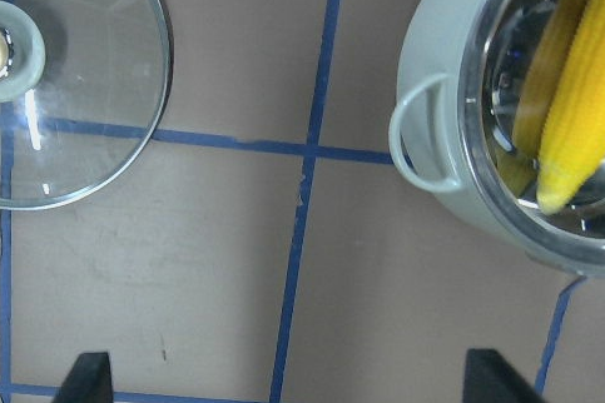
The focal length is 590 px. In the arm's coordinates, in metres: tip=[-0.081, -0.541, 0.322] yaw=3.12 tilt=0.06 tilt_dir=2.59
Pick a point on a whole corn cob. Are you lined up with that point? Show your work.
Whole corn cob: at (594, 99)
Spot straight below the gripper: (247, 177)
Gap right in the image ≈ 0.220 m
Gap up in the image ≈ 0.061 m
Image right, in the arm's axes = (cos(yaw), sin(yaw)) = (cos(3.12), sin(3.12)) = (-1.000, 0.022)
Image up, in the arm's axes = (-sin(yaw), cos(yaw)) = (-0.022, -1.000)
Move = gap right × image right + gap up × image up = 0.220 × (-1.000, 0.022) + 0.061 × (-0.022, -1.000) = (-0.221, -0.056) m
Goal = tip + move = (-0.081, -0.541) + (-0.221, -0.056) = (-0.302, -0.597) m
Length of the move = √((-0.221)² + (-0.056)²) = 0.228 m
Lined up (within 0.02 m)? 0.228 ≥ 0.02, so no
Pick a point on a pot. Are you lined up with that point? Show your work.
Pot: at (482, 13)
Spot straight below the gripper: (247, 177)
Gap right in the image ≈ 0.126 m
Gap up in the image ≈ 0.110 m
Image right, in the arm's axes = (cos(yaw), sin(yaw)) = (cos(3.12), sin(3.12)) = (-1.000, 0.022)
Image up, in the arm's axes = (-sin(yaw), cos(yaw)) = (-0.022, -1.000)
Move = gap right × image right + gap up × image up = 0.126 × (-1.000, 0.022) + 0.110 × (-0.022, -1.000) = (-0.128, -0.107) m
Goal = tip + move = (-0.081, -0.541) + (-0.128, -0.107) = (-0.209, -0.648) m
Length of the move = √((-0.128)² + (-0.107)²) = 0.167 m
Lined up (within 0.02 m)? 0.167 ≥ 0.02, so no
